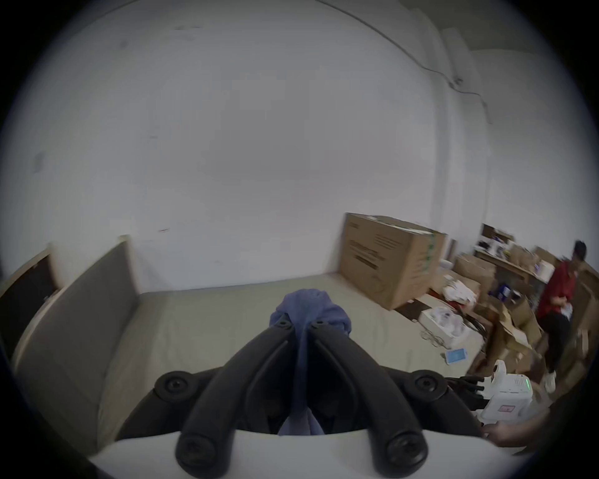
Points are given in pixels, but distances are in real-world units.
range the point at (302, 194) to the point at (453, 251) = 273.5 centimeters.
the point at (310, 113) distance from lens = 99.4 centimeters.
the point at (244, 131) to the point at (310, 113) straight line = 46.5 centimeters.
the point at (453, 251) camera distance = 217.0 centimeters.
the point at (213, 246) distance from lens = 100.4 centimeters.
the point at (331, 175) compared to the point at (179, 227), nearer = The point at (179, 227).
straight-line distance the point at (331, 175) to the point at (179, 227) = 105.3 centimeters.
